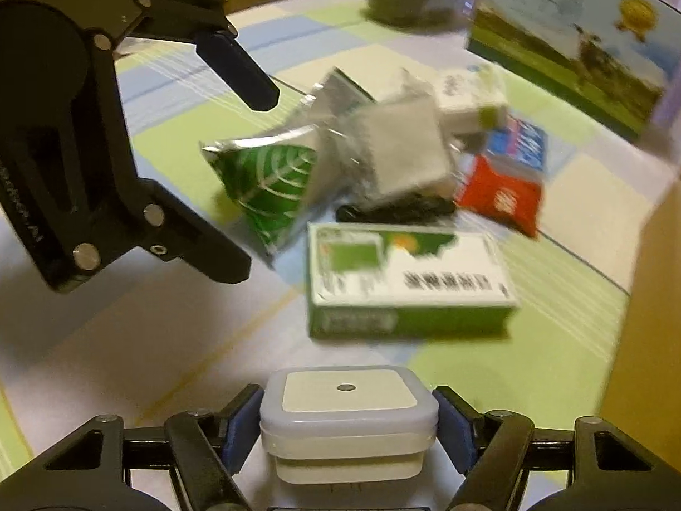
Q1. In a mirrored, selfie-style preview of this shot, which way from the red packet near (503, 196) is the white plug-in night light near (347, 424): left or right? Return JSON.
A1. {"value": "right"}

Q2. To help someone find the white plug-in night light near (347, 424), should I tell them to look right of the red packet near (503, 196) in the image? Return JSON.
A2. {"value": "no"}

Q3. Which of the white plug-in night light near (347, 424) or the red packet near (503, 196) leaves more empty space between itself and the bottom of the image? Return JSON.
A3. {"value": "the red packet"}

